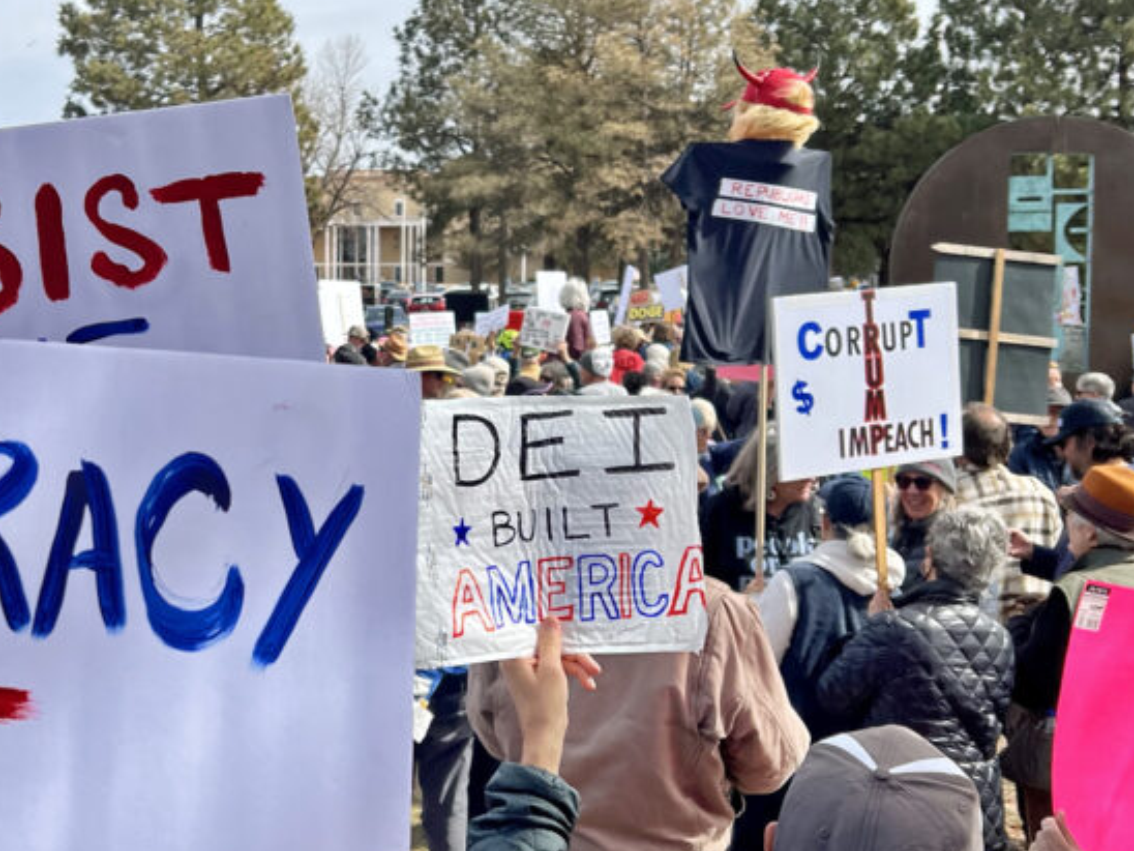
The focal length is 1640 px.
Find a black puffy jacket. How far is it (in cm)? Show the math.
Location: (932, 684)
Endpoints: (880, 613), (1006, 847)
Span in the image = √((1006 − 880)² + (847 − 613)²) = 266 px
Physical span ≈ 49.6 cm
Distance = focal length × physical span / span in the image = 1640 × 49.6 / 266 = 305.8 cm
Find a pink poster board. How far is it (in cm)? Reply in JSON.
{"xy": [1128, 777], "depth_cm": 229.9}
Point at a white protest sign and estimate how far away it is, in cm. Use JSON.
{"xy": [23, 235], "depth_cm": 155.0}
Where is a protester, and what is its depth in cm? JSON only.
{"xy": [654, 806], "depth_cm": 261.5}
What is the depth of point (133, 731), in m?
1.32
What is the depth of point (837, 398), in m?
3.82
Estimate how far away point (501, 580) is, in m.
2.23
